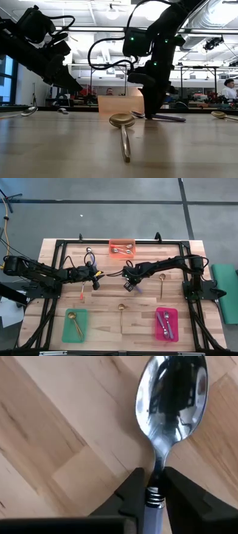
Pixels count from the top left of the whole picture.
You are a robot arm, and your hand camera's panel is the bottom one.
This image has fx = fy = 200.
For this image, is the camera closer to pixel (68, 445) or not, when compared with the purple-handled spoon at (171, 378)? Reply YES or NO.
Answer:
NO
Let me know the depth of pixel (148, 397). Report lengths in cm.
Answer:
about 9.0 cm
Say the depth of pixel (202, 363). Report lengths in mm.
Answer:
about 85 mm
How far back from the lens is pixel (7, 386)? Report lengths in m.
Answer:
about 0.108 m
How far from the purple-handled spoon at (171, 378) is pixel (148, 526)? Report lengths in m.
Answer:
about 0.074 m
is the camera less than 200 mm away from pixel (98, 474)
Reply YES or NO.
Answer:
YES
